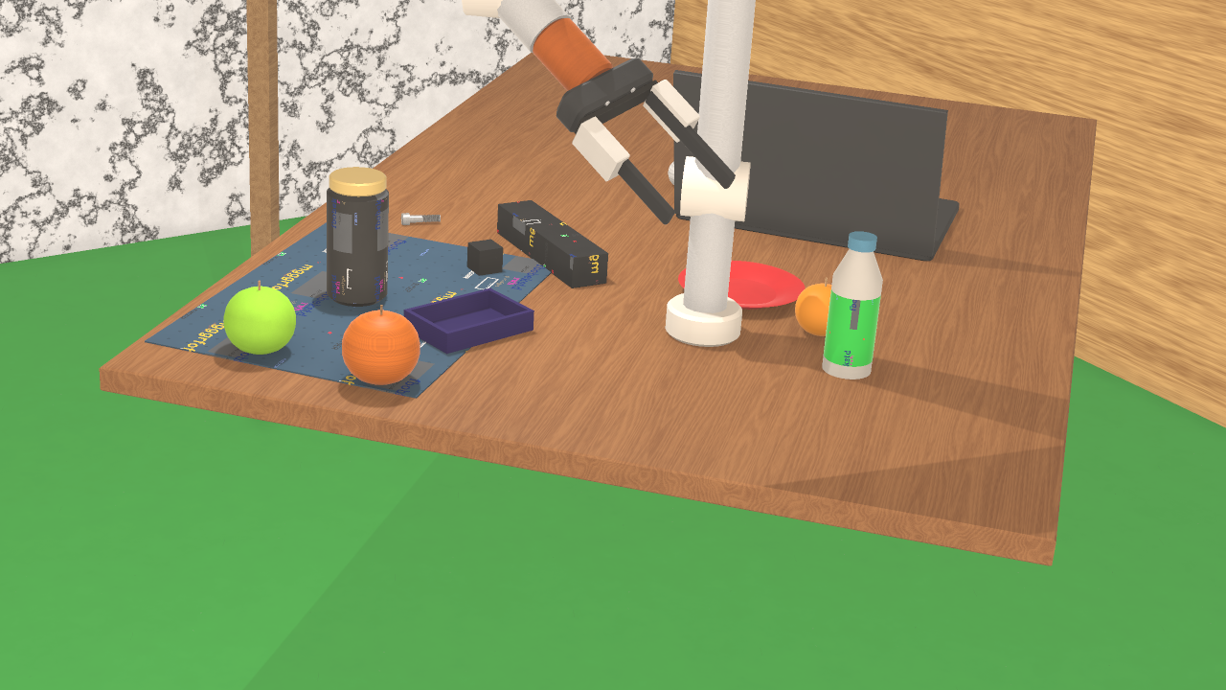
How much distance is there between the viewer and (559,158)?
2.62m

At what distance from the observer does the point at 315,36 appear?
4.81 meters

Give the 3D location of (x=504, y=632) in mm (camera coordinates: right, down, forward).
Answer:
(-188, 499, 3121)

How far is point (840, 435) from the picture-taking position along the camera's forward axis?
1830 mm

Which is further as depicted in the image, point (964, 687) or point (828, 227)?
point (964, 687)

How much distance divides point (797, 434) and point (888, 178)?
0.55 metres

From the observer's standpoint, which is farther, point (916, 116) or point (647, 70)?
point (916, 116)

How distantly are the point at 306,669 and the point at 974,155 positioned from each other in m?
1.36

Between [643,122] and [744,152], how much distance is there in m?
0.53

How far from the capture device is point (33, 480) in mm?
3512

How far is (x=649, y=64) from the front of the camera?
3147 millimetres

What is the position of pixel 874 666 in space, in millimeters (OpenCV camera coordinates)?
(451, 553, 3097)

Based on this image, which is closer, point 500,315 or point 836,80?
point 500,315

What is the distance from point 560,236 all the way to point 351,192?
0.31 m

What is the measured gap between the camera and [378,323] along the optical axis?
1833 mm

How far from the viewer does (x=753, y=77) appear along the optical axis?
10.216 ft

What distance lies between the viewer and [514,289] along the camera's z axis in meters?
2.13
